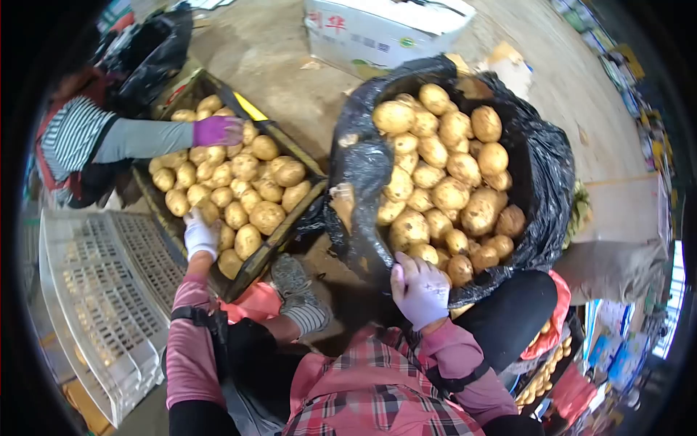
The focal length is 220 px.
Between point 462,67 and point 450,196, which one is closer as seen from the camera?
point 462,67

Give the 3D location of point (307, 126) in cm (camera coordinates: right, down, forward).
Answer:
(-17.0, -36.5, 67.1)

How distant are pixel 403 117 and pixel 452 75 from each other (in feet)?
0.555

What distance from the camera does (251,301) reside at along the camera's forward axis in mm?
646

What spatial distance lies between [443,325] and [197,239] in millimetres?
520

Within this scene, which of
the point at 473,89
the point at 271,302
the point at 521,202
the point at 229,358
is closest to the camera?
the point at 229,358

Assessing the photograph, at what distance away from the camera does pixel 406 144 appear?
1.501ft

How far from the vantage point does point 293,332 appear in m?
0.500

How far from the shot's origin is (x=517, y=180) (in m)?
0.438

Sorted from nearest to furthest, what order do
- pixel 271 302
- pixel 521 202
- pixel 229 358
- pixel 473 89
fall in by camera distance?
pixel 229 358
pixel 473 89
pixel 521 202
pixel 271 302

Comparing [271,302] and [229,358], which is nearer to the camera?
[229,358]

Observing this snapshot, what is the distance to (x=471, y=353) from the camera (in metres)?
0.308

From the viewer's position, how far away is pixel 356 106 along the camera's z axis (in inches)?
13.61

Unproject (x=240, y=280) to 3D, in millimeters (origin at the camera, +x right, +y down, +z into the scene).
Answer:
(-279, 106, 466)

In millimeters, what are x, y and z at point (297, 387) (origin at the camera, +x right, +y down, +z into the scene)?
(-120, 297, 351)

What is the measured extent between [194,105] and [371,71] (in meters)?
0.591

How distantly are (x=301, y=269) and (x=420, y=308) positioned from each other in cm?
41.8

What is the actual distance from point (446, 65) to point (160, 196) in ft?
2.696

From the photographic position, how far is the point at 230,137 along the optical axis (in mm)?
462

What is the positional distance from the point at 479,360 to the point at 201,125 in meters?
0.791

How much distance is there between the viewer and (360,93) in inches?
13.37

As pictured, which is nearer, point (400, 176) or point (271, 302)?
point (400, 176)

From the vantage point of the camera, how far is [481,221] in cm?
49.3
